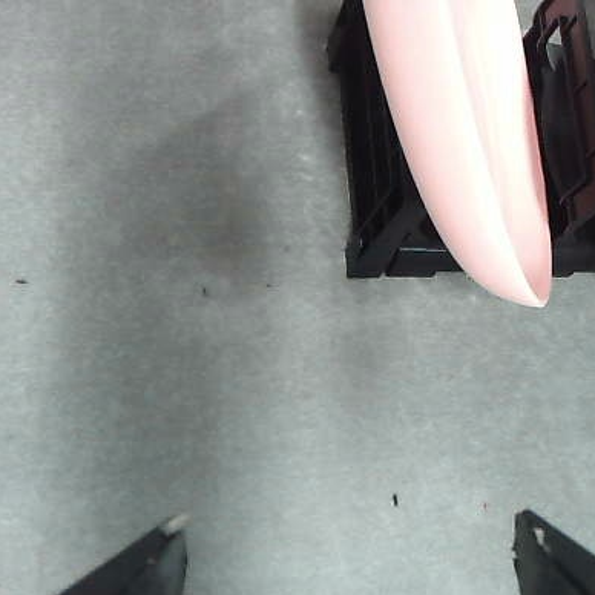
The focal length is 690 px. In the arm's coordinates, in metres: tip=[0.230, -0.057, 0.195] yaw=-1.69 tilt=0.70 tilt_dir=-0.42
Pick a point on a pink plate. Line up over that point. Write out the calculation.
Pink plate: at (463, 138)
Spot straight below the gripper: (251, 568)
Gap right in the image ≈ 0.037 m
Gap up in the image ≈ 0.108 m
Image right, in the arm's axes = (cos(yaw), sin(yaw)) = (cos(-1.69), sin(-1.69)) = (-0.119, -0.993)
Image up, in the arm's axes = (-sin(yaw), cos(yaw)) = (0.993, -0.119)
Move = gap right × image right + gap up × image up = 0.037 × (-0.119, -0.993) + 0.108 × (0.993, -0.119) = (0.103, -0.050) m
Target = tip + move = (0.230, -0.057) + (0.103, -0.050) = (0.333, -0.107) m
Distance to move = √(0.103² + (-0.050)²) = 0.114 m
Lined up before moving (within 0.02 m)? 0.114 ≥ 0.02, so no
